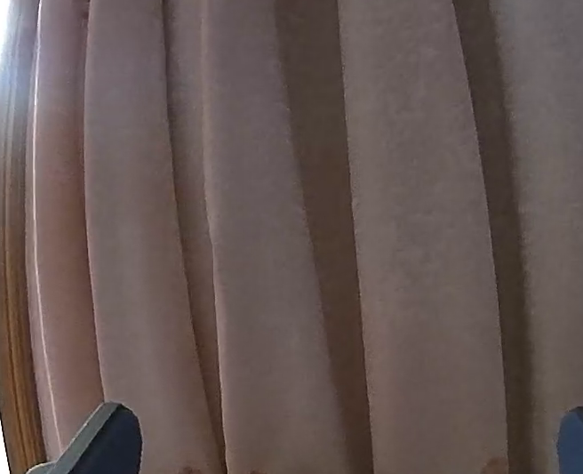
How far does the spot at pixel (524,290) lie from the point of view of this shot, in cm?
31

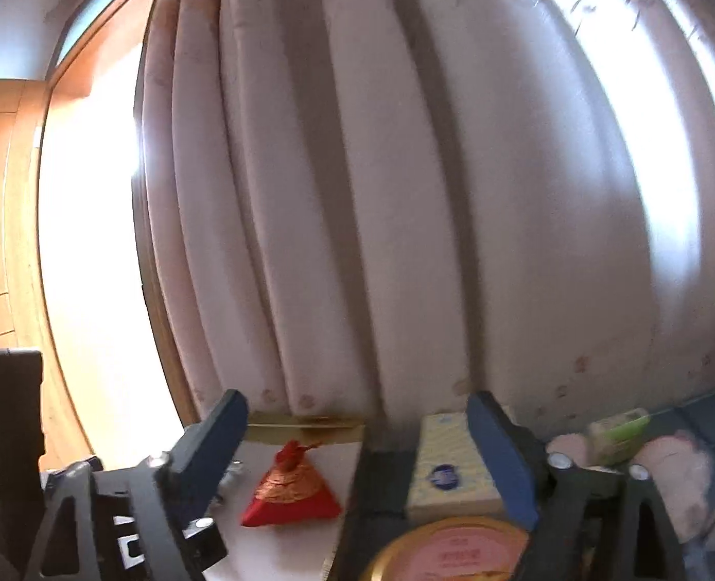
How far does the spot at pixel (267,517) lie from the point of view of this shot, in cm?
20

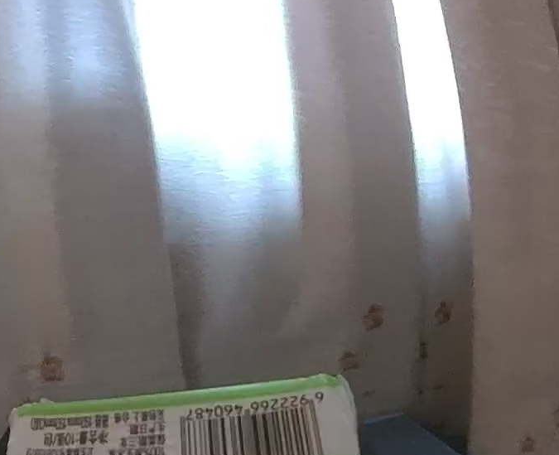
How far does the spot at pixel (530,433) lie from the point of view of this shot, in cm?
28

